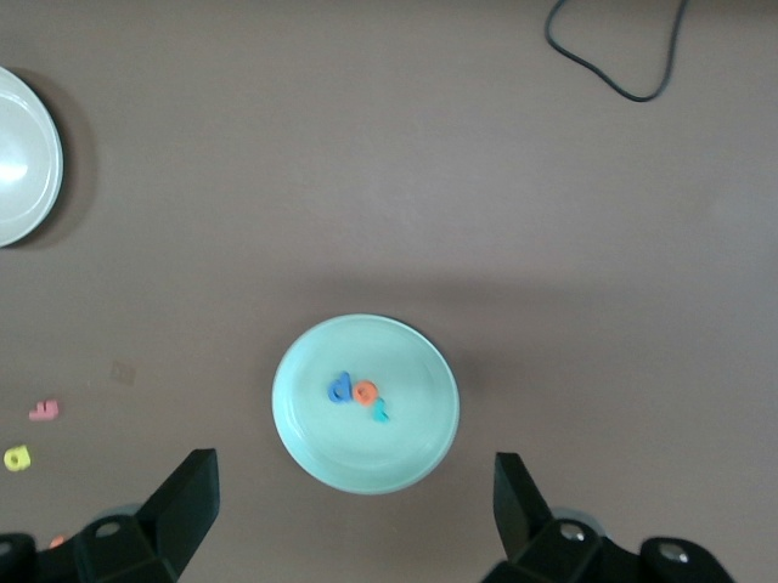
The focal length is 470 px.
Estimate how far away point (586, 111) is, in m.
0.467
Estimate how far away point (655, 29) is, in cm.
45.2
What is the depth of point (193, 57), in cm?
49.3
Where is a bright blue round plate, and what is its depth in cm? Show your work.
Pixel: (360, 452)
Edge pixels: (272, 404), (457, 404)
Apparent span = 457 − 272 = 185 px
Physical span ≈ 20.0 cm
Depth = focal length × physical span / apparent span = 470 × 20.0 / 185 = 50.8 cm
